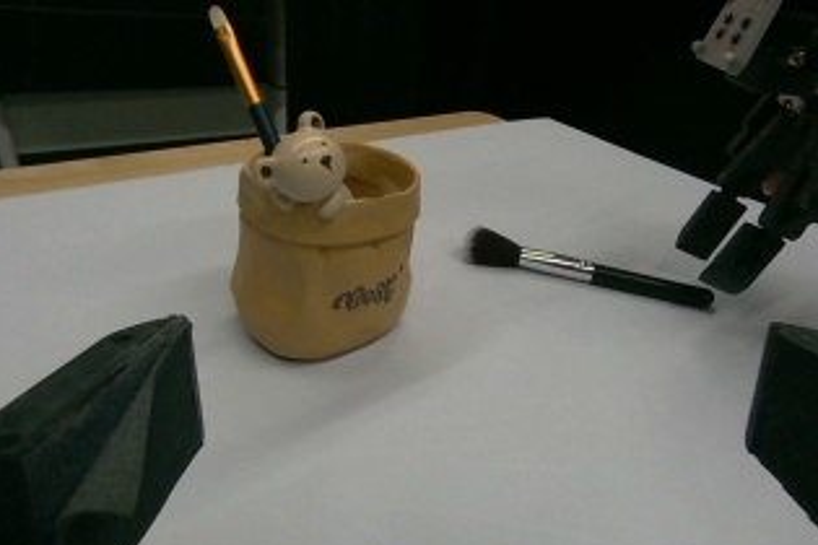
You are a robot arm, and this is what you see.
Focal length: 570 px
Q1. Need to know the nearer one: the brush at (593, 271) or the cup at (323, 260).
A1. the cup

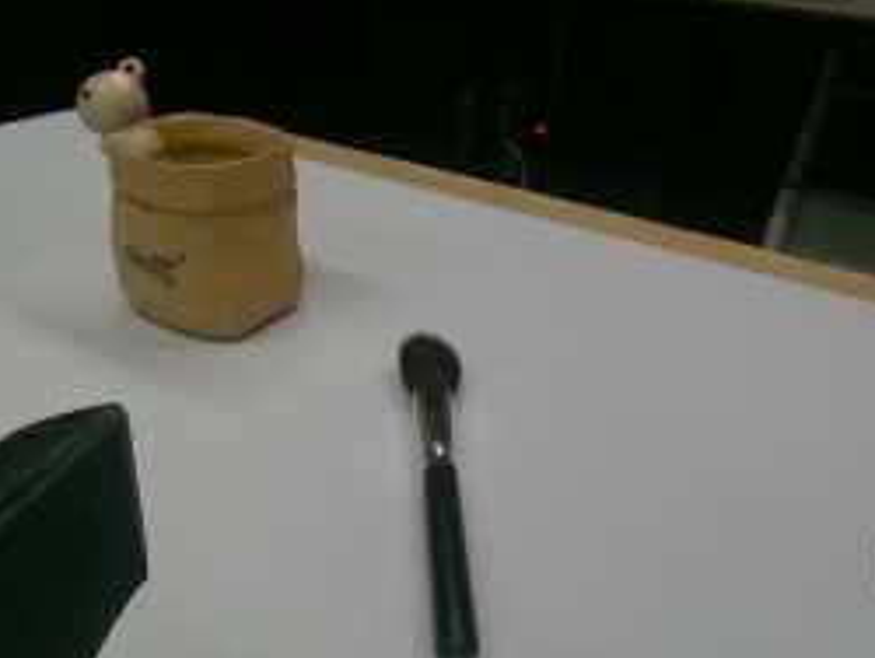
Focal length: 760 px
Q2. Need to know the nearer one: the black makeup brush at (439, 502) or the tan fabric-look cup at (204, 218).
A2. the black makeup brush

